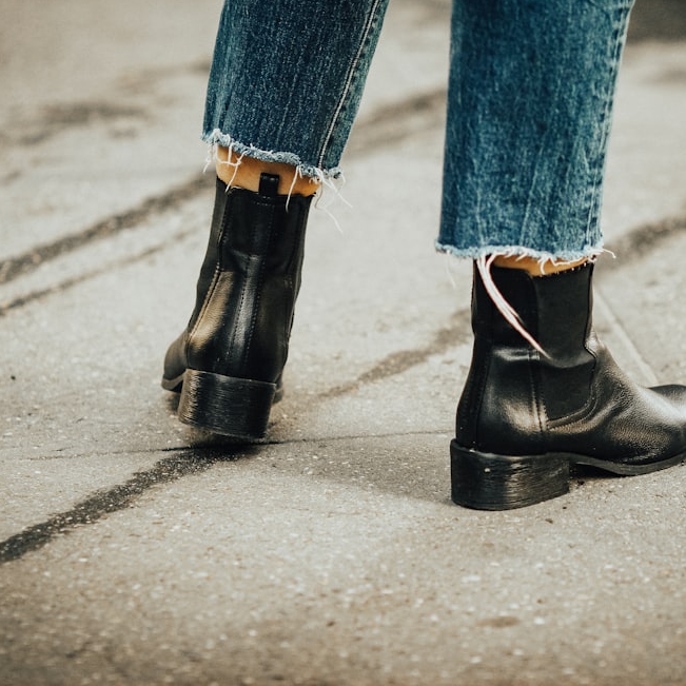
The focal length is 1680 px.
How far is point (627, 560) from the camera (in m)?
1.195
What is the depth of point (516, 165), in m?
1.176
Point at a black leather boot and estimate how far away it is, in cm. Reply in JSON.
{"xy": [241, 312], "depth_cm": 129.9}
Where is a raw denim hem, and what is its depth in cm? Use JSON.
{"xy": [524, 253], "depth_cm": 118.8}
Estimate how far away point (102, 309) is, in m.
1.599
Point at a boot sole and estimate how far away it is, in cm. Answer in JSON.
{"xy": [533, 474], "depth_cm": 125.2}
